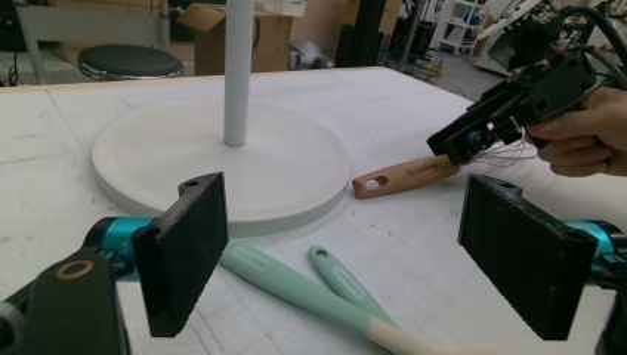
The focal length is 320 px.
I'm wondering how far the spot at (598, 207) is from the spot at (497, 172).
(1) 3.9 in
(2) 2.1 in
Answer: (1) 3.9 in
I'm wondering how far the spot at (306, 327) is from the spot at (19, 49).
(1) 37.1 in
(2) 91.8 in
(3) 23.6 in
(4) 58.3 in
Answer: (2) 91.8 in
I'm wondering how far the spot at (564, 15) is from the spot at (255, 216).
(1) 4.8 in
(2) 7.5 in
(3) 11.5 in
(4) 3.1 in
Answer: (3) 11.5 in
Checking: how far is the spot at (598, 207) from my camera right now?
(1) 13.0 in
(2) 7.8 in
Answer: (1) 13.0 in
Which is closer: the spot at (564, 15), the spot at (255, 216)?
(1) the spot at (255, 216)
(2) the spot at (564, 15)
Answer: (1) the spot at (255, 216)
Of the spot at (157, 126) and the spot at (497, 172), which lies nearer to the camera?
(1) the spot at (497, 172)
(2) the spot at (157, 126)
Answer: (2) the spot at (157, 126)
